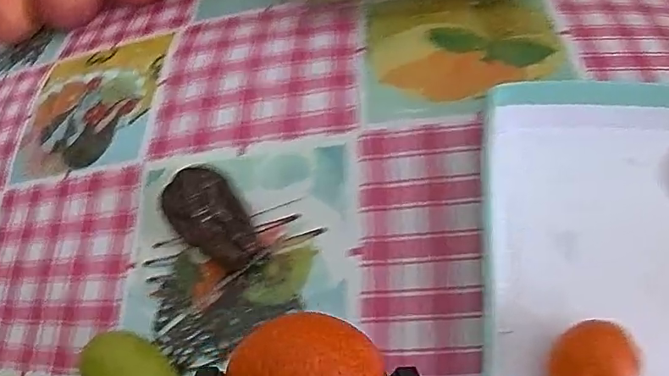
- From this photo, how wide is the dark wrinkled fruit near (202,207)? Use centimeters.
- 3.1 cm
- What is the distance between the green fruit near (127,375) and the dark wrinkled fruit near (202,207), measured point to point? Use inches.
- 3.2 in
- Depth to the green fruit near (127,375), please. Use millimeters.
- 201 mm
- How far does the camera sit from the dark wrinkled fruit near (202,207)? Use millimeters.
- 230 mm
